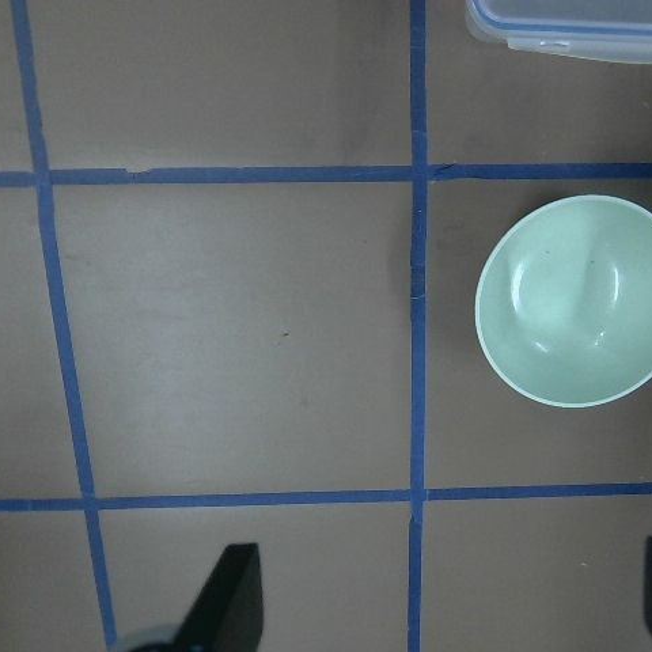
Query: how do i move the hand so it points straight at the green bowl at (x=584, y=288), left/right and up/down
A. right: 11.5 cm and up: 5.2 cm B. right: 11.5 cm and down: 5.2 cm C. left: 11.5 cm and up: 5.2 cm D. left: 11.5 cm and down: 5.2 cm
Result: A.
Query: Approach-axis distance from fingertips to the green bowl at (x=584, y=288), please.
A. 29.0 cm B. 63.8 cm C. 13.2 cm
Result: A.
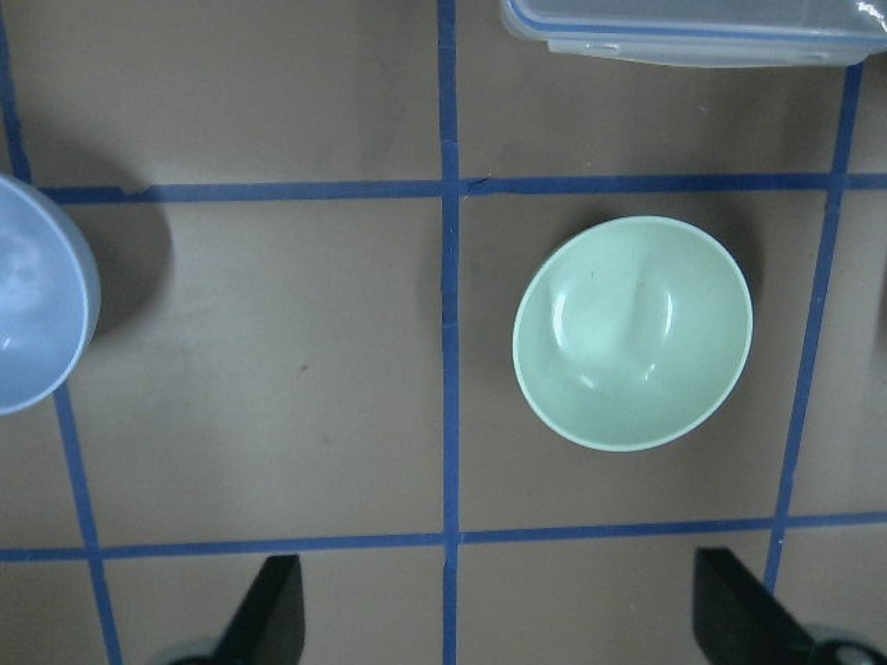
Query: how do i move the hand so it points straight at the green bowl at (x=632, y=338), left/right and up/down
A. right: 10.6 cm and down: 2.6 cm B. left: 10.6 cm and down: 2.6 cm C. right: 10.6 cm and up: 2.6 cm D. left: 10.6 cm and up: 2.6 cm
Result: C.
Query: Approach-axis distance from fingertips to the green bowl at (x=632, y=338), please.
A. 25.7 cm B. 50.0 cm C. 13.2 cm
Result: A.
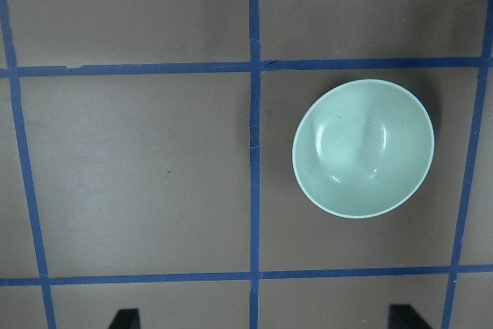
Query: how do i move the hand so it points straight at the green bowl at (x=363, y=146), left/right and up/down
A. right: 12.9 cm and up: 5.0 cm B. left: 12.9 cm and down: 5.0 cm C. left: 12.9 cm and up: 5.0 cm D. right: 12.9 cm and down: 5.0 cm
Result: A.
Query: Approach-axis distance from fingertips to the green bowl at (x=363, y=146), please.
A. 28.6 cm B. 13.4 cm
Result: A.
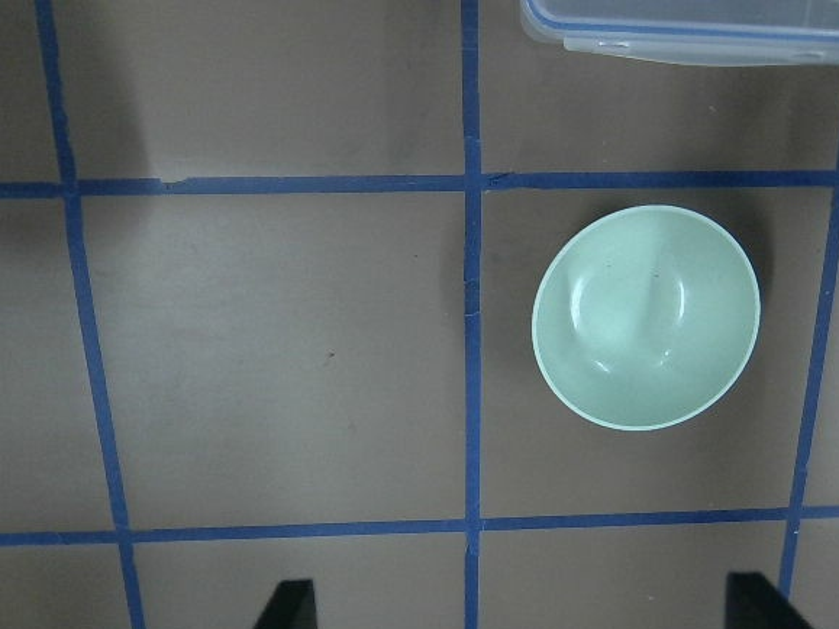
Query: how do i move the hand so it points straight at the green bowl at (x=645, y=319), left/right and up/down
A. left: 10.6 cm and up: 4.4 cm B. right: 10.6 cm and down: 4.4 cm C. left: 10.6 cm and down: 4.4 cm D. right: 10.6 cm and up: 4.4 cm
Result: D.
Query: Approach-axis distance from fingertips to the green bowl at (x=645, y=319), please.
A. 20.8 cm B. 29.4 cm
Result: B.
